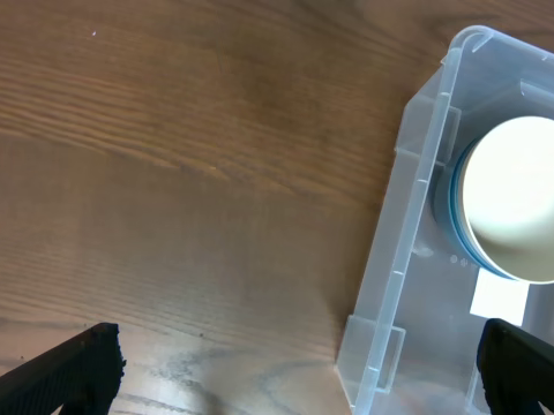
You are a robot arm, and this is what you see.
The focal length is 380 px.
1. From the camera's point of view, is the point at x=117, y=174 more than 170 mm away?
Yep
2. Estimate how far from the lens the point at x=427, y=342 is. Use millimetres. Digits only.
448
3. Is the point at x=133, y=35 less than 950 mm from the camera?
Yep
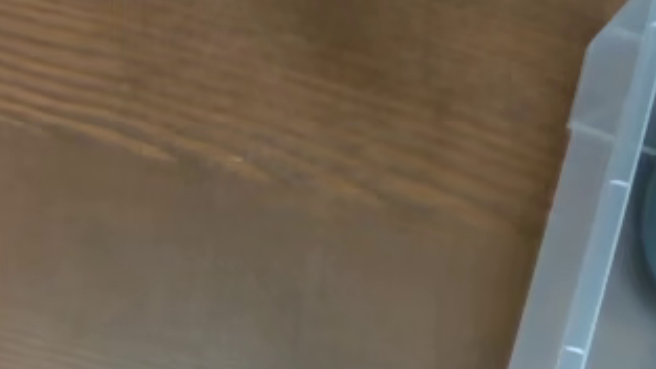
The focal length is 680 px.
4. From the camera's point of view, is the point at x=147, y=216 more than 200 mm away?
Yep
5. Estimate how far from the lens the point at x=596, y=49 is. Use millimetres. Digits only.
443
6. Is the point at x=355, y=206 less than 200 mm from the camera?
Nope
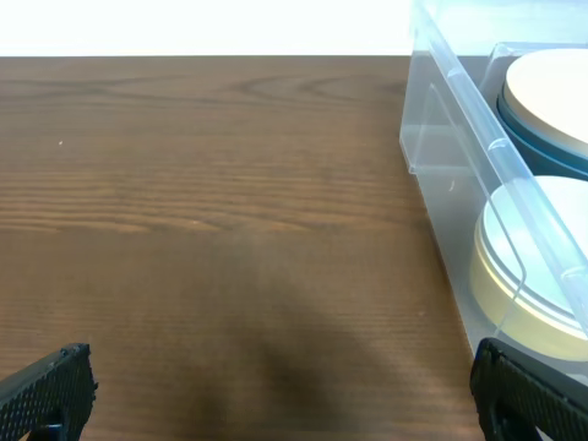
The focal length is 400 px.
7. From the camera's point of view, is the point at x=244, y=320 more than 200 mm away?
Yep
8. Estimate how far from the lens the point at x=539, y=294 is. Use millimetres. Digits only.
216
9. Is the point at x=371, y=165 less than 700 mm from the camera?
Yep
